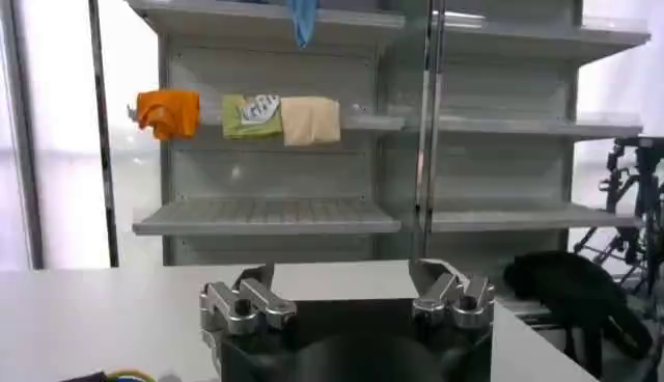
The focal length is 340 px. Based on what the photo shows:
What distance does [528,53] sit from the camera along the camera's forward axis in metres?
1.483

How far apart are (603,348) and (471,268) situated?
1.929ft

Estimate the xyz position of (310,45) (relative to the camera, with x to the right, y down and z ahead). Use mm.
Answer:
(-109, -654, 1473)

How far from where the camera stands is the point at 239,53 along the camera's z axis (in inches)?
57.28

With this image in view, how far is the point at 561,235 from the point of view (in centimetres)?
174.0

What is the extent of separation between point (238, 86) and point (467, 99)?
41.22 inches

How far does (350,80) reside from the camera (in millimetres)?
1530

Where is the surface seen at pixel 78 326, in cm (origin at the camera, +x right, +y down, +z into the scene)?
(-32.2, 16.1, 42.4)

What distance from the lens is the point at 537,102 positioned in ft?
5.455

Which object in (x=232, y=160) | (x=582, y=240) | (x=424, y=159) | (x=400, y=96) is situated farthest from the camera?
(x=582, y=240)

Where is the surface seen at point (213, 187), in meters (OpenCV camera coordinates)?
(-0.536, -0.044, 1.497)

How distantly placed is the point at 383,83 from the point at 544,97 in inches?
32.61

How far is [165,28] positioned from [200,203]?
67.1 cm

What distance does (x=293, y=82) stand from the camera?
1503 mm

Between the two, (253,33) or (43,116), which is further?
(43,116)

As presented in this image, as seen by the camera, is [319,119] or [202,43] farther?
[202,43]

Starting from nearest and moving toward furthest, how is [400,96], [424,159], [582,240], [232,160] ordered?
[424,159] < [400,96] < [232,160] < [582,240]

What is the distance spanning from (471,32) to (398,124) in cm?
40.6

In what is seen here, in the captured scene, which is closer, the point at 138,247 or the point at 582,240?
the point at 138,247

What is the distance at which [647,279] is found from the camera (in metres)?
1.463

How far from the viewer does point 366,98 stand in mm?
1552

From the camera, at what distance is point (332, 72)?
151.5 cm

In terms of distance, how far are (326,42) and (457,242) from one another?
107.8 cm
